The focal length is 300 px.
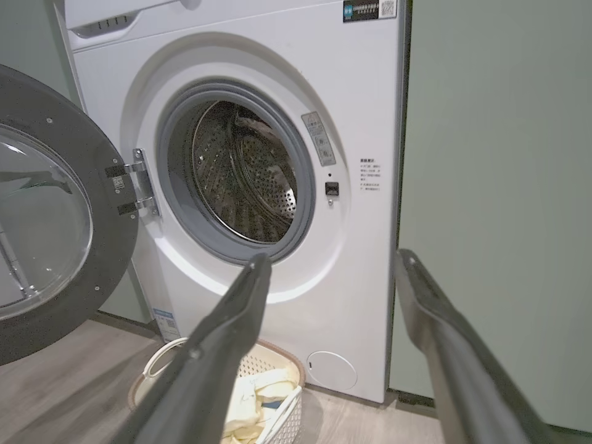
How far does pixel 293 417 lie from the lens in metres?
0.530

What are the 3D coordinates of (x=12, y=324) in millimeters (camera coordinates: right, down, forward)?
(-434, 157, 494)

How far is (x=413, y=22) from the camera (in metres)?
0.329

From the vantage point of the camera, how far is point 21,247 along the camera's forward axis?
49.4 centimetres

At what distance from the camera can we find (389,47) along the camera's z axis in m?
0.347

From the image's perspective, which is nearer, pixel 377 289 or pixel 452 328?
pixel 452 328

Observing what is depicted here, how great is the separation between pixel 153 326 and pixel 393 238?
0.762 m

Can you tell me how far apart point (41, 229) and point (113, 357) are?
52.0 centimetres

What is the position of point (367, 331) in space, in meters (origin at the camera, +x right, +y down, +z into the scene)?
(0.128, 0.196, 0.528)

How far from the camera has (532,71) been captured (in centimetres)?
29.6

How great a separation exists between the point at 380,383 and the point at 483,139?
47.7 centimetres

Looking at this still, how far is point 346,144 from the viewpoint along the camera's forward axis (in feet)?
1.348

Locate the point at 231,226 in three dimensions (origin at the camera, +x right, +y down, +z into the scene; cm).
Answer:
(-14.2, 0.9, 69.4)

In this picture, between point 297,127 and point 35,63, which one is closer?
point 297,127

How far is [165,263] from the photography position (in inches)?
27.10

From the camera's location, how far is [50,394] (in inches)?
30.25

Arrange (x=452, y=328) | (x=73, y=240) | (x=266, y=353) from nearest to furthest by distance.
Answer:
(x=452, y=328), (x=73, y=240), (x=266, y=353)

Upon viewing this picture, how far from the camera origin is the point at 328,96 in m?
0.397

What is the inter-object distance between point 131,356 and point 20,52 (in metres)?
0.746

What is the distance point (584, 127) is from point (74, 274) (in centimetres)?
77.1

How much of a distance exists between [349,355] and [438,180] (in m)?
0.374

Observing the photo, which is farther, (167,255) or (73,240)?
(167,255)

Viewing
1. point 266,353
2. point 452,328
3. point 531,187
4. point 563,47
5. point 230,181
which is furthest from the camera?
point 230,181
